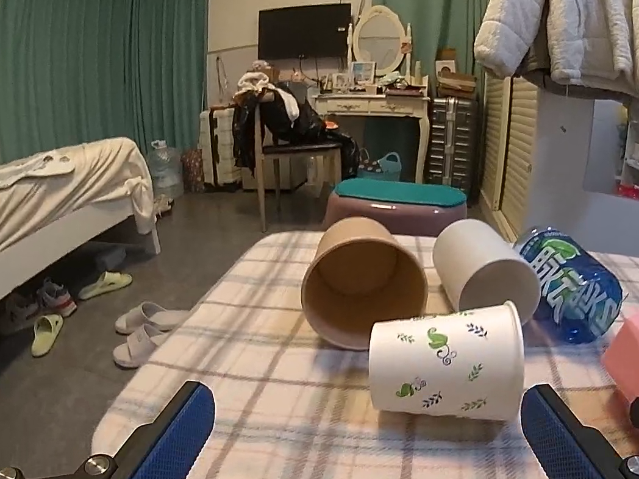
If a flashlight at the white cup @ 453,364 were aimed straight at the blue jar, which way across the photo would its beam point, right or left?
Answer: Right
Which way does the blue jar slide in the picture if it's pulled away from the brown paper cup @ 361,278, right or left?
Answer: Right
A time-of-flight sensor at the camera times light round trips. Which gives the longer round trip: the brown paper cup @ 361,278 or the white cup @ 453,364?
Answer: The brown paper cup
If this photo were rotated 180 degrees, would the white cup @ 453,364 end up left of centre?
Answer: Yes
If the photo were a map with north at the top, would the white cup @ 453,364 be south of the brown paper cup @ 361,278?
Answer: Yes
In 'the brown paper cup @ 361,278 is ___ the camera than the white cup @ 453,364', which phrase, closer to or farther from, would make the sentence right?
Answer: Farther from
